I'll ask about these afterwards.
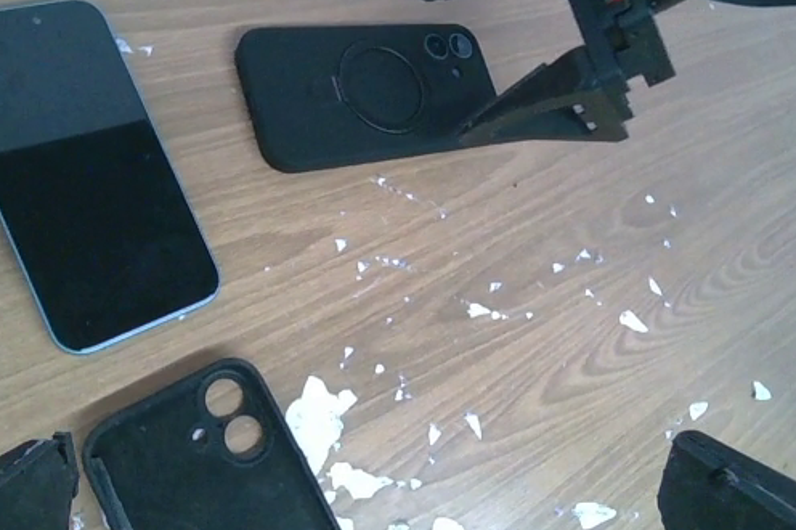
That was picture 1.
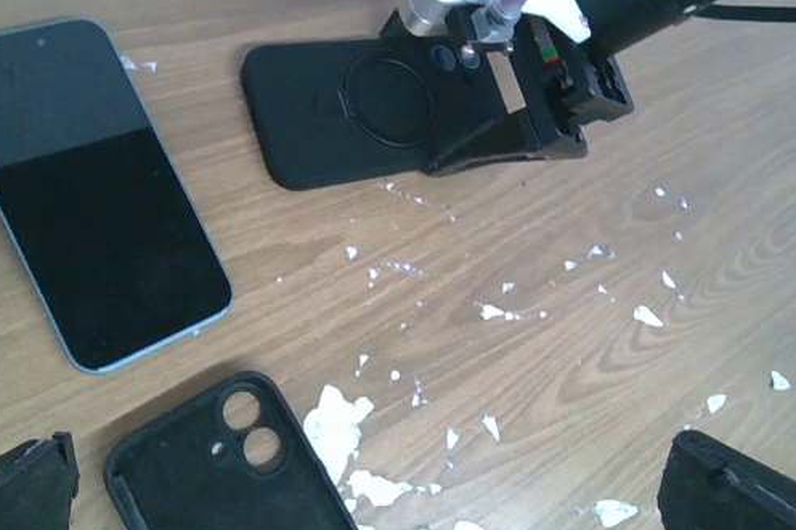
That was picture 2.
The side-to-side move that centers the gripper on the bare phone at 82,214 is 114 mm left.
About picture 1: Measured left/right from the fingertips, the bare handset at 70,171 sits 120 mm left.
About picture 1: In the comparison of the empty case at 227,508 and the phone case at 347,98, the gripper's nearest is the empty case.
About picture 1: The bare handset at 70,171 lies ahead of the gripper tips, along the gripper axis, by 175 mm.
